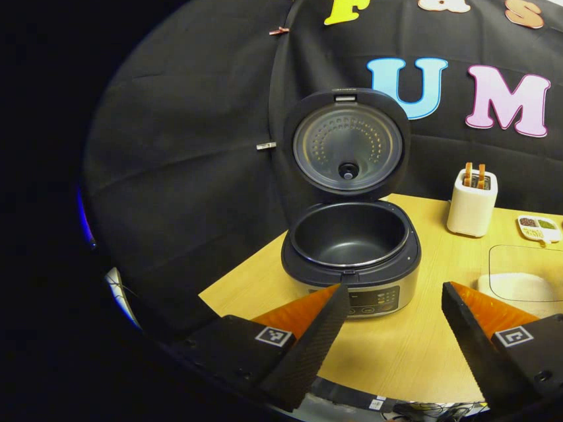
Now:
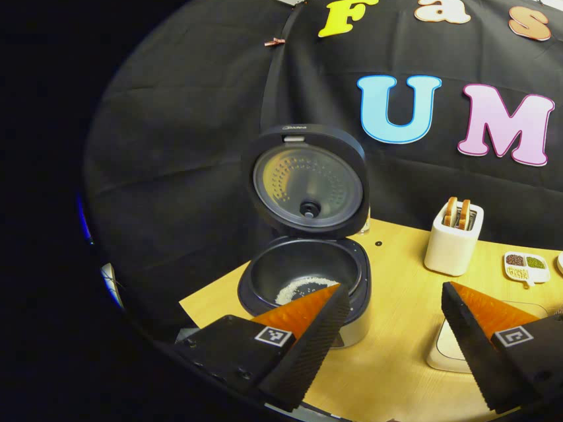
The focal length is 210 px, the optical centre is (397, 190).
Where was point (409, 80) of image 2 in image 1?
[417, 62]
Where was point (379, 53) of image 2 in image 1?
[386, 38]
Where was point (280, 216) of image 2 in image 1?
[317, 182]
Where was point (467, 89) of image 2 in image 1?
[471, 69]
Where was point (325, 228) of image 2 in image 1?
[361, 190]
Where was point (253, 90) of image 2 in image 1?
[260, 76]
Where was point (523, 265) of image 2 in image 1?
[536, 226]
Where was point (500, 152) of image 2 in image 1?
[504, 125]
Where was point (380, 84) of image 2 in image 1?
[390, 66]
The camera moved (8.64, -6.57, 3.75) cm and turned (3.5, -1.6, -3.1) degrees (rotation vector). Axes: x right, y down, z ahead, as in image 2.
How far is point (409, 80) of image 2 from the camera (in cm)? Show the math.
In image 1: (417, 62)
Lens distortion: too large to triangulate
Estimated depth ≈ 70.5 cm
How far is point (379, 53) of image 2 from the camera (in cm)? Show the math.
In image 1: (386, 38)
Lens distortion: too large to triangulate
Estimated depth ≈ 69.8 cm
